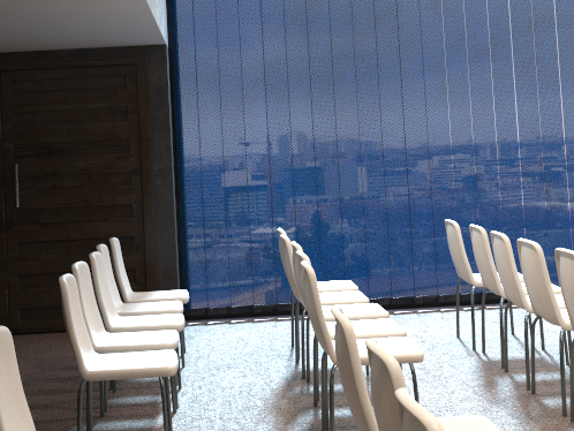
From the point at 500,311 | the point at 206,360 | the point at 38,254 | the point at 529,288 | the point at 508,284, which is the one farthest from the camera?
the point at 38,254

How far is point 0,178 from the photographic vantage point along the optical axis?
8684 mm

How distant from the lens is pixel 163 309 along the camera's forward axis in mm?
6627

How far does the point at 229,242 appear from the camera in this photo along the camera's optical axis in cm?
905

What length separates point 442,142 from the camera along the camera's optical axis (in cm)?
917

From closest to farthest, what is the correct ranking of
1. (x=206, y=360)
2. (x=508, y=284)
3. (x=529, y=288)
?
(x=529, y=288), (x=508, y=284), (x=206, y=360)

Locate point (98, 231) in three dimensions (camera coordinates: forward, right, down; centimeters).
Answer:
(879, -164, 13)

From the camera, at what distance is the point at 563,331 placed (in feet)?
18.1

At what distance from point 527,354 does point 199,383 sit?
2.05m

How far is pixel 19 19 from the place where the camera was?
6766 mm

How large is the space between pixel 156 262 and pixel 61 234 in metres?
0.86

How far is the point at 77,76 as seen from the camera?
28.6ft

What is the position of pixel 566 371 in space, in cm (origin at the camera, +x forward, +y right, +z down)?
(652, 172, 95)

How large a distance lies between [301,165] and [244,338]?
1.74 m

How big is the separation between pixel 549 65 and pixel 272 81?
251 cm

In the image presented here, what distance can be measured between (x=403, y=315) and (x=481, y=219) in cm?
112

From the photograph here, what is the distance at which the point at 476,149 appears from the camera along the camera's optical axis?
9168 mm

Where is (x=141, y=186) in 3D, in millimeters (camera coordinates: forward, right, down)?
(8796, -1273, -258)

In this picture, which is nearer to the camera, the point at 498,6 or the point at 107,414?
the point at 107,414

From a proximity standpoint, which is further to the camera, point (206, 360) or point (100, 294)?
point (206, 360)

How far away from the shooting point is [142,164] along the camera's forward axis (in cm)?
876

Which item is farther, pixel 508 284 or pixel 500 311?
pixel 500 311

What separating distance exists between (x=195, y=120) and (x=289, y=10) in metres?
1.31
